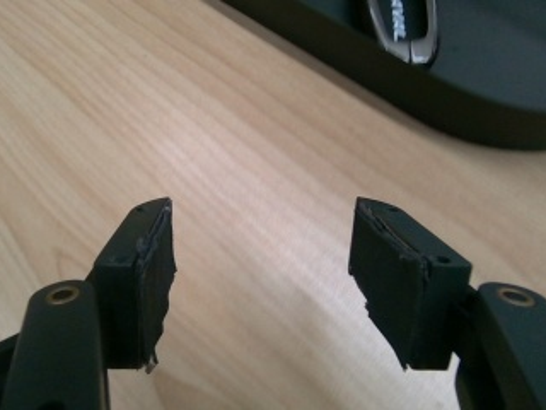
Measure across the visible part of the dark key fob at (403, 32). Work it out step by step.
True size ≈ 3.4 cm
Endpoints: (369, 32), (437, 32)
Size in pixels = 437 − 369 = 68 px
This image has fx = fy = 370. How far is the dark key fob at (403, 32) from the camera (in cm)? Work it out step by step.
Depth = focal length × true size / size in pixels = 370 × 3.4 / 68 = 18.5 cm
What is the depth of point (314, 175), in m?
0.177
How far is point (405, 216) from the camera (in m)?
0.090
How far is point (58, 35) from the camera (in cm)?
23.2
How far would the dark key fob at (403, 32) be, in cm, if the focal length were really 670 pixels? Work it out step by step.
Depth = focal length × true size / size in pixels = 670 × 3.4 / 68 = 33.5 cm
